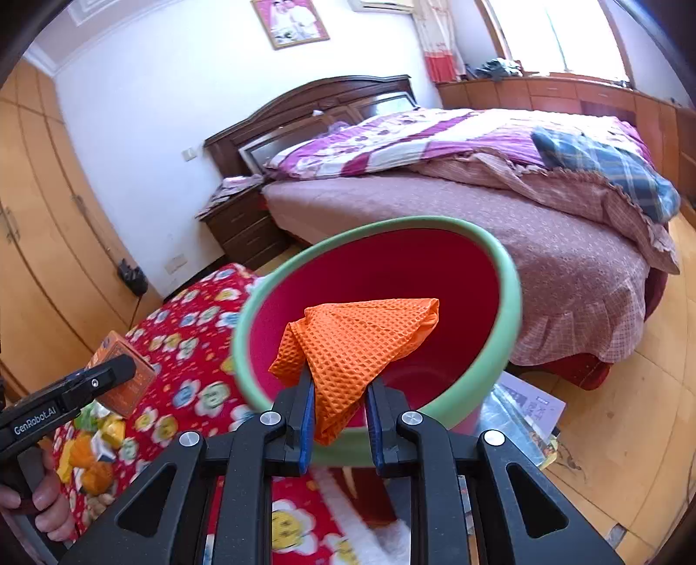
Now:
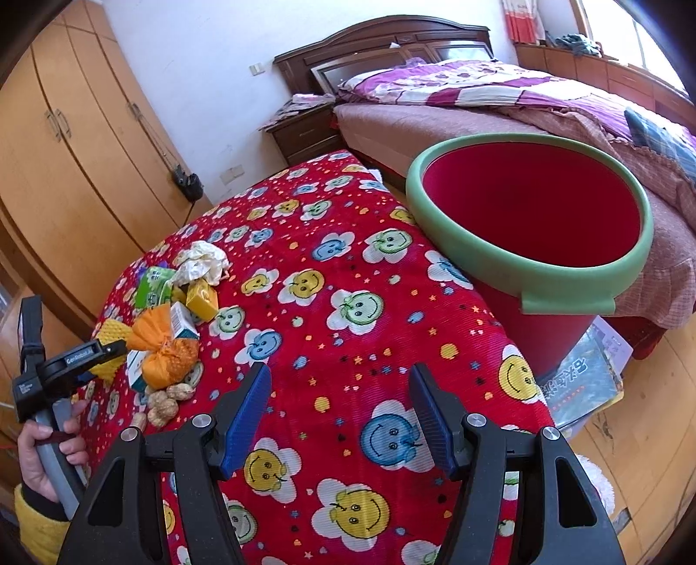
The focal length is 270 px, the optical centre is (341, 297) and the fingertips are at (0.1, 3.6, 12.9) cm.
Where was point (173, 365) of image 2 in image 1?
[98, 481]
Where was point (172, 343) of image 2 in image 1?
[96, 465]
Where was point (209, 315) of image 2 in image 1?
[116, 445]
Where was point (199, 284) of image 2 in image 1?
[107, 420]
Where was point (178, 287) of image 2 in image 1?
[99, 418]
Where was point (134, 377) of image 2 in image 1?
[79, 485]
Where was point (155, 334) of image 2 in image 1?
[84, 458]
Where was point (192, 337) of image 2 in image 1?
[108, 461]
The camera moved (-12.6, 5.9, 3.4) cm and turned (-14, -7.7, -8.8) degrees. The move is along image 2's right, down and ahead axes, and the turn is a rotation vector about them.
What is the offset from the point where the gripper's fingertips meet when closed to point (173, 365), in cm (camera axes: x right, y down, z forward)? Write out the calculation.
In image 1: (98, 481)
Lens distortion: too large to triangulate
Depth ~ 17.6 cm
Right of the camera ~ -13.1 cm
Down from the camera ~ 5.3 cm
From the fingertips = (right, down, depth) - fingertips = (-13.1, 5.3, 17.6) - (0.1, 3.6, 12.9) = (-13.2, 1.7, 4.7) cm
Between the fingers? no
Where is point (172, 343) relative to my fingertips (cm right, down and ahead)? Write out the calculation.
In image 1: (96, 465)
Lens distortion: too large to triangulate
Depth ~ 18.8 cm
Right of the camera ~ -13.9 cm
Down from the camera ~ 3.8 cm
From the fingertips = (right, down, depth) - fingertips = (-13.9, 3.8, 18.8) - (0.1, 3.6, 12.9) = (-14.0, 0.2, 5.9) cm
Between the fingers? no
